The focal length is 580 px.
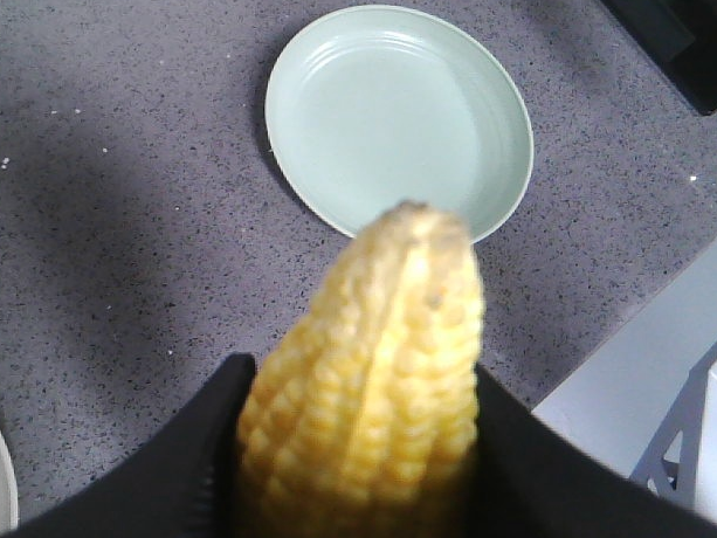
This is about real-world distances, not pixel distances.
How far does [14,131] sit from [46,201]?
53 mm

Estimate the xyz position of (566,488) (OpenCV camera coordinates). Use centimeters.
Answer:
(2.5, 2.6, 7.2)

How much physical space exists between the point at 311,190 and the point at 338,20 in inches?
5.38

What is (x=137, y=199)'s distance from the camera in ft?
1.217

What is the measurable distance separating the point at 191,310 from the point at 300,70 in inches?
7.30

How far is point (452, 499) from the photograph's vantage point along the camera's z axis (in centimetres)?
7.0

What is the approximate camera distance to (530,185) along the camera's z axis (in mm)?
453

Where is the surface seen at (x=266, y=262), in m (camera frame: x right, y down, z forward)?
(-0.061, -0.004, 0.380)

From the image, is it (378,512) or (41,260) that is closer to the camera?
(378,512)

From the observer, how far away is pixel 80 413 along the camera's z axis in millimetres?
328

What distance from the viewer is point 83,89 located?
384 millimetres

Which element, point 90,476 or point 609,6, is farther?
point 609,6

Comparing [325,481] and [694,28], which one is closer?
[325,481]

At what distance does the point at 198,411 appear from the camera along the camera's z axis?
0.305ft

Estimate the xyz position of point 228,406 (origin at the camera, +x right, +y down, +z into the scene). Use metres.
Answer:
(-0.021, 0.022, 0.095)

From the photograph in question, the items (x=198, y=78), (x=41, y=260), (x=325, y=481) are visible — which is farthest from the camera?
(x=198, y=78)

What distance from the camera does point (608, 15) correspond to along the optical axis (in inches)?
20.91

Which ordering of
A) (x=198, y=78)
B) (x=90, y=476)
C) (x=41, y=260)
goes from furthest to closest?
(x=198, y=78), (x=41, y=260), (x=90, y=476)

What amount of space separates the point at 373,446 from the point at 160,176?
1.099ft

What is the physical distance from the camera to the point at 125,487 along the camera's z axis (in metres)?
0.072

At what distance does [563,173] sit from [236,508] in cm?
44.6

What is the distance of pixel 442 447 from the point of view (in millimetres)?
87

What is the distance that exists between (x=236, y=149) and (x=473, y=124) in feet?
0.598
